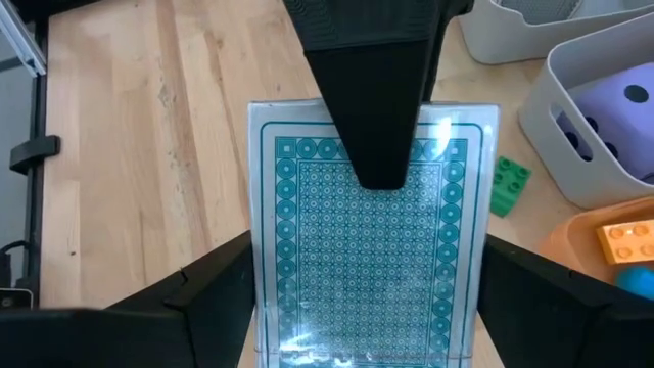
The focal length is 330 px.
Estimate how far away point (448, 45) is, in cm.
38.3
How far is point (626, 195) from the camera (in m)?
0.244
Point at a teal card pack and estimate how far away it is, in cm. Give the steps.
Pixel: (369, 250)
Edges: (252, 233), (485, 233)
Size in the image = 485 − 252 = 233 px
Real size ≈ 6.3 cm
Depth = focal length × real size ÷ size in the image = 330 × 6.3 ÷ 233 = 8.9 cm
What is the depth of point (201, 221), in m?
0.339
